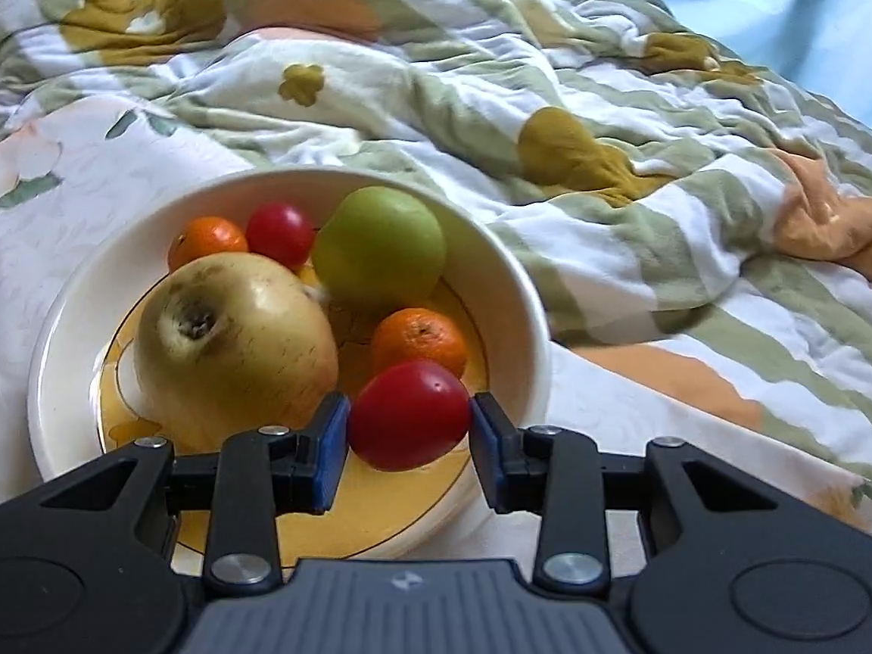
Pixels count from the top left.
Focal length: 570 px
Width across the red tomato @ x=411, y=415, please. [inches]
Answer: 1.2
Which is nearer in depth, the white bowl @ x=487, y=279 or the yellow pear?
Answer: yellow pear
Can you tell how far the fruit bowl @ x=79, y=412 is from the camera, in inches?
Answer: 7.3
